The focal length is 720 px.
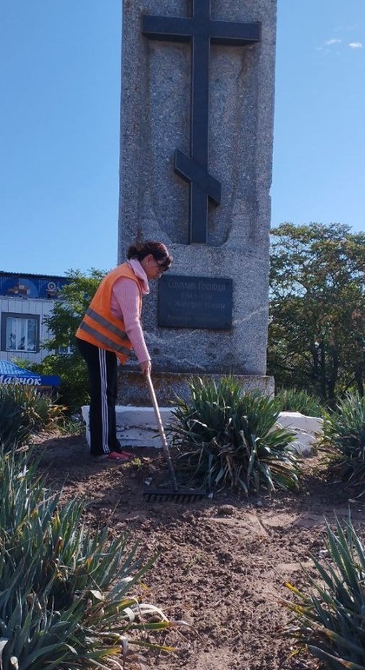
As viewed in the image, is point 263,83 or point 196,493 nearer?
point 196,493

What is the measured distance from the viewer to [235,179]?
7.19 m

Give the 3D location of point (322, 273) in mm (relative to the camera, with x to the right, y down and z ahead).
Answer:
(3192, -1402, 16441)

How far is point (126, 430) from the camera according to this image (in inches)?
239

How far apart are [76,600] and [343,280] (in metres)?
14.5

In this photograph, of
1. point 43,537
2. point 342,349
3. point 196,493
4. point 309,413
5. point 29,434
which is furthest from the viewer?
point 342,349

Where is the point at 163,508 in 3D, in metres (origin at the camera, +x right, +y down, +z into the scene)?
(-0.12, 1.09, 4.49)

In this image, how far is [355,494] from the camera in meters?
5.05

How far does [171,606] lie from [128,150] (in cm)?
476

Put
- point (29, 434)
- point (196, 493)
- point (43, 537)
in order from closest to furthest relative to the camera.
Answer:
point (43, 537), point (196, 493), point (29, 434)

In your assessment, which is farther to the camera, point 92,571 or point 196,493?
point 196,493

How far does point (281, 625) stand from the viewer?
3.08 m

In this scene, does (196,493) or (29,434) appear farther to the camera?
(29,434)

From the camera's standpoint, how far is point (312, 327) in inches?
638

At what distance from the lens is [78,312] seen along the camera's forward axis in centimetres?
1572

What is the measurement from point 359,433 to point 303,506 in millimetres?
770

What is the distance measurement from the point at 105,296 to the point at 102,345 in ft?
1.25

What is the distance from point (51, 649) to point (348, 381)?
15079mm

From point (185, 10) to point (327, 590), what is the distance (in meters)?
6.01

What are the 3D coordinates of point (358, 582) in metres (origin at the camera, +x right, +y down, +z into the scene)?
(0.63, 0.88, 2.55)

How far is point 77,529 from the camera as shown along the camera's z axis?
3021 mm

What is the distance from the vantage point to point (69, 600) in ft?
8.53

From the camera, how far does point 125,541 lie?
114 inches
